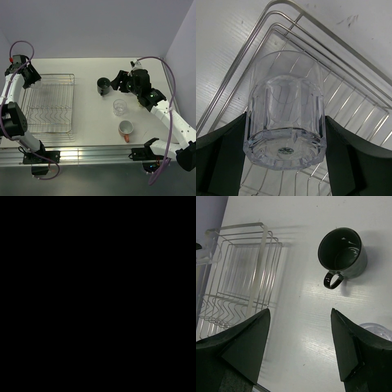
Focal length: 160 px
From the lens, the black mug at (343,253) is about thirty-nine centimetres away.
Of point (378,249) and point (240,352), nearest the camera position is point (240,352).
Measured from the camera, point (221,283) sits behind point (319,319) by twenty-seven centimetres.
